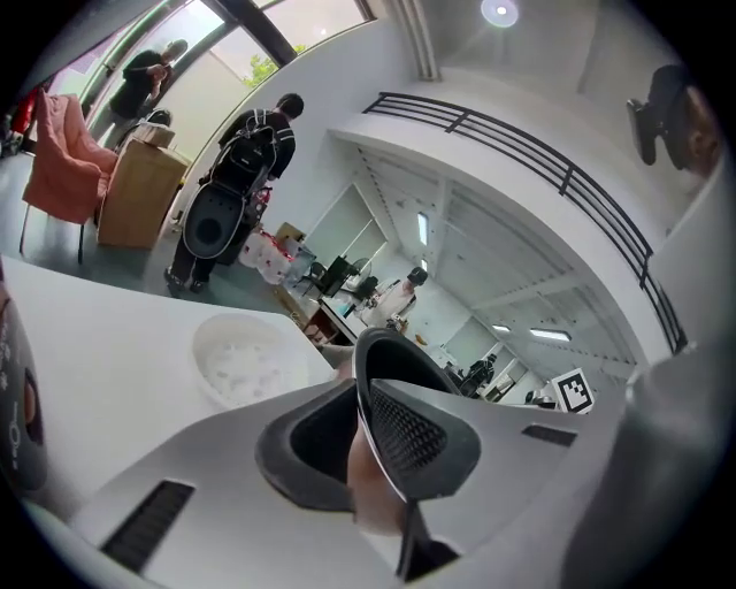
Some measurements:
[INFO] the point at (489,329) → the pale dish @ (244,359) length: 6.86 meters
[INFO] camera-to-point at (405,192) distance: 3.08 meters
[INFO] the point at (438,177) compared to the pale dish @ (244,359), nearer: the pale dish @ (244,359)
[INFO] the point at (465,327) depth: 5.52 meters
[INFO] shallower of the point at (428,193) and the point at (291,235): the point at (428,193)
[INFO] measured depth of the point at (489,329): 5.22 meters
